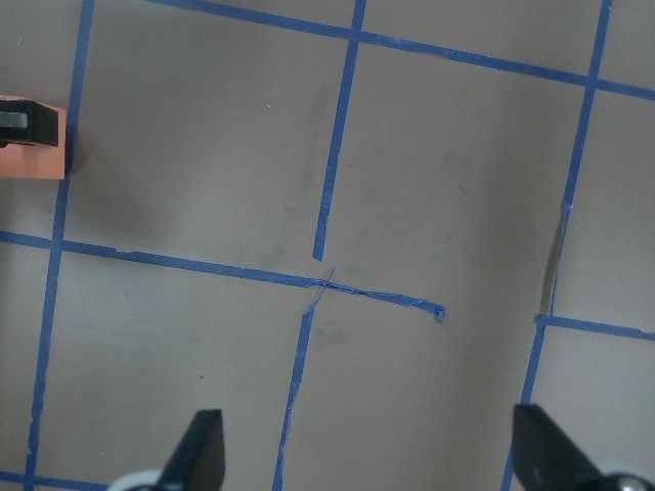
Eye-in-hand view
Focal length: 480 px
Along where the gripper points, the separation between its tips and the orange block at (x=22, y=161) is 0.268 meters.
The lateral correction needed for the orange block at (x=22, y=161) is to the left.
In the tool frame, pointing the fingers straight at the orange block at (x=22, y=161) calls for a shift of 0.283 meters left and 0.103 meters up.
